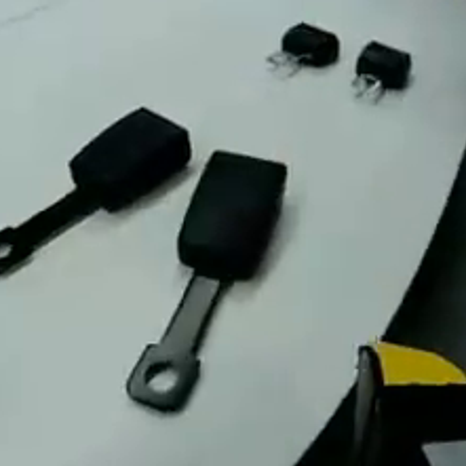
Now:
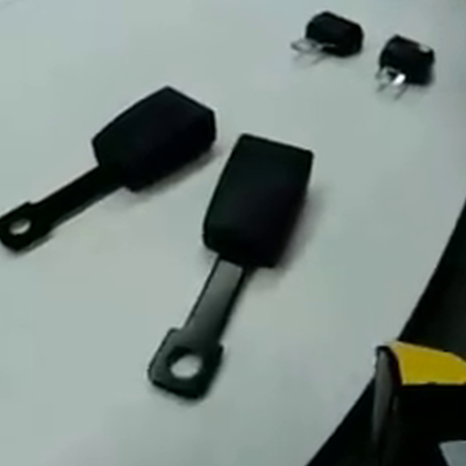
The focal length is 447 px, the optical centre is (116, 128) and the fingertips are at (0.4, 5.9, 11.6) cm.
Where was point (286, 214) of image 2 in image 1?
[261, 227]
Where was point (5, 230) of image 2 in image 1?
out of view
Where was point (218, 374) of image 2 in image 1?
[195, 387]
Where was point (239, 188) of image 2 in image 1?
[212, 205]
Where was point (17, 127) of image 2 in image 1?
out of view
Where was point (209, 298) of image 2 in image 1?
[186, 313]
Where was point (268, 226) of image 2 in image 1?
[243, 240]
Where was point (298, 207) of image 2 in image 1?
[273, 220]
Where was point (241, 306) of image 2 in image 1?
[217, 320]
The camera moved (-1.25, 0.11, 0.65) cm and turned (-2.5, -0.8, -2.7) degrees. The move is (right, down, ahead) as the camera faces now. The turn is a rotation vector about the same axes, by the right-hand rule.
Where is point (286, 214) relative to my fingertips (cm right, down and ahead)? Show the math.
Same point in image 1: (261, 227)
Lens distortion: too large to triangulate
Depth ≈ 22.2 cm
Right of the camera ≈ 9.0 cm
Down from the camera ≈ 4.5 cm
From the fingertips = (right, down, depth) - fingertips = (9.0, 4.5, 22.2) - (0.4, 5.9, 11.6) = (8.6, -1.4, 10.6) cm
Is that point where the fingertips would close? no
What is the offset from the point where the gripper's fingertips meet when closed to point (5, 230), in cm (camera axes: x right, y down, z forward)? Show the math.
Same point in image 1: out of view, so can't triangulate
Depth ≈ 25.7 cm
Right of the camera ≈ -6.7 cm
Down from the camera ≈ 6.1 cm
From the fingertips = (right, down, depth) - fingertips = (-6.7, 6.1, 25.7) - (0.4, 5.9, 11.6) = (-7.1, 0.2, 14.1) cm
Is that point where the fingertips would close? no
